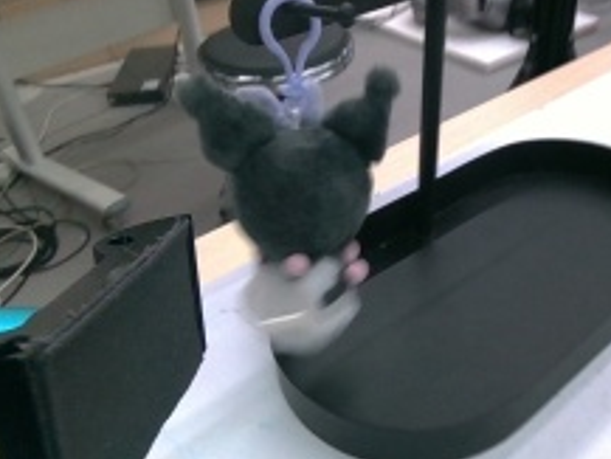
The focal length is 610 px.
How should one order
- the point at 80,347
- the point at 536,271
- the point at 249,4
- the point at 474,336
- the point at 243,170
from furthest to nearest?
1. the point at 536,271
2. the point at 474,336
3. the point at 243,170
4. the point at 249,4
5. the point at 80,347

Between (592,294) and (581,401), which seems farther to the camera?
(592,294)

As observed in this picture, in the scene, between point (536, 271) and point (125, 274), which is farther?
point (536, 271)

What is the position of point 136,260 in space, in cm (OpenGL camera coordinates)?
(-2.1, -0.4, -8.2)

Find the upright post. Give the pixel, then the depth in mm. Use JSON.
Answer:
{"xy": [432, 91], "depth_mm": 340}

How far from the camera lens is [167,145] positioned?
1.906 meters

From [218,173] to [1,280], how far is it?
0.567m

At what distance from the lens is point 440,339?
1.101ft

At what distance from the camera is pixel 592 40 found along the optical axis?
2.245 m

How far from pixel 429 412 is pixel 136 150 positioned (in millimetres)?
1716

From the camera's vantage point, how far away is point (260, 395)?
32.4 centimetres

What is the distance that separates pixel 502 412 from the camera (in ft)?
0.869

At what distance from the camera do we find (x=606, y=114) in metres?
0.518

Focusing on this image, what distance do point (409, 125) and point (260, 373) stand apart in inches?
61.57

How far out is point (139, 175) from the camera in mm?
1774

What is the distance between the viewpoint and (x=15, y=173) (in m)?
1.828

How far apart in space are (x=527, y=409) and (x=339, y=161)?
146 millimetres

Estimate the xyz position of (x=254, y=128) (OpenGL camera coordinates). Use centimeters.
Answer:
(-2.0, 4.2, -25.8)
